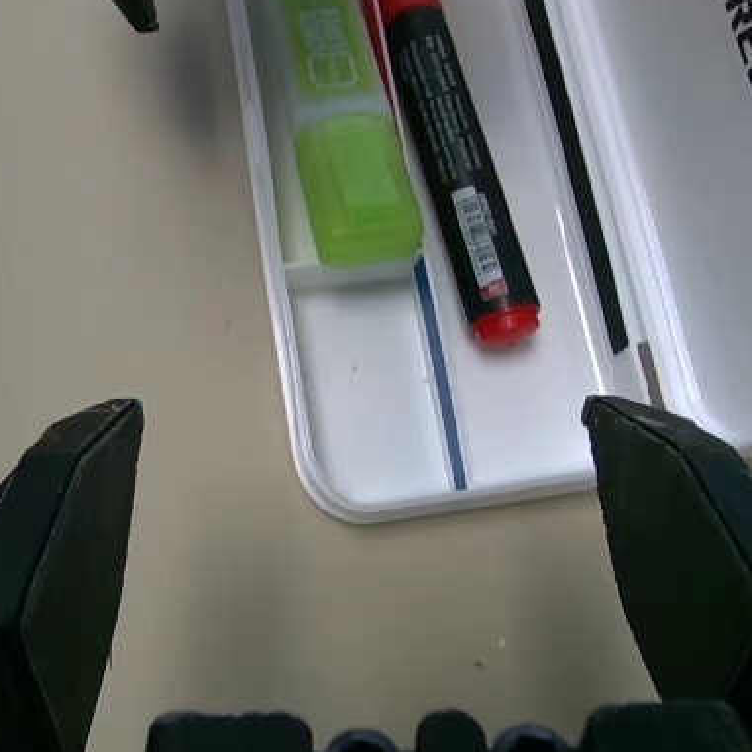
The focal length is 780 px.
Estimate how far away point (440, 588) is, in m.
0.187
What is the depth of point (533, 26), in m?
0.218
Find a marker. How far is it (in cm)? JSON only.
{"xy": [466, 195], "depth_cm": 19.5}
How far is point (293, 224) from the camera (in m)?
0.202
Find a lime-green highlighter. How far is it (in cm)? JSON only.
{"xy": [352, 171], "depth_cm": 18.3}
